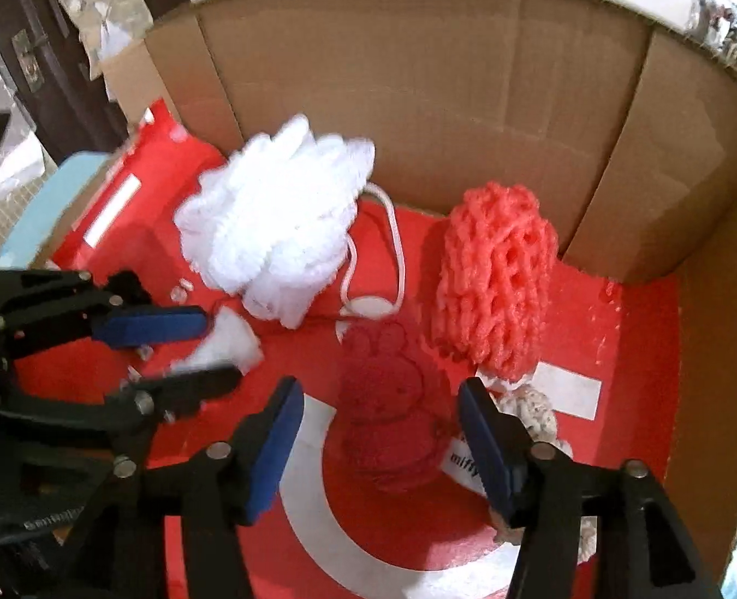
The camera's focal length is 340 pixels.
range to the red knitted toy at pixel (390,415):
0.11 m
the spot at (154,485) depth:
0.06 m
camera depth of the spot at (289,203):
0.13 m
measured depth of the spot at (289,196):
0.13 m
